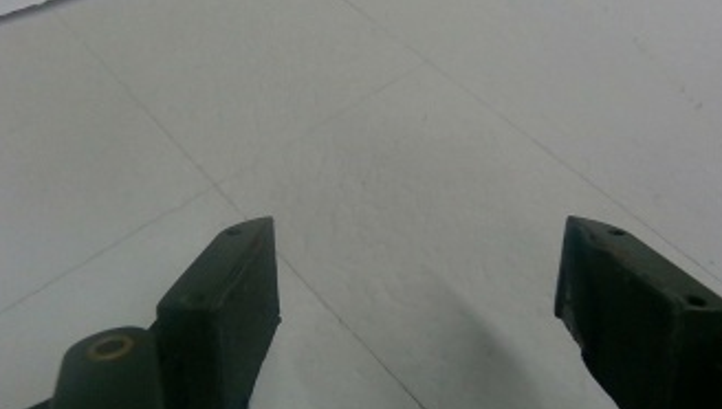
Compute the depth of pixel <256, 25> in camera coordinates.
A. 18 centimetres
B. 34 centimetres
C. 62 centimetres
A.
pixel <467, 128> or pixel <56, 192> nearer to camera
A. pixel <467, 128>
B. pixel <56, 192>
B.
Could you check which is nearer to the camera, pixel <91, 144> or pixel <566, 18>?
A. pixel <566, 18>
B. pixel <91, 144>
B.
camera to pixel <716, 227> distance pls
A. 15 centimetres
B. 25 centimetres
A.
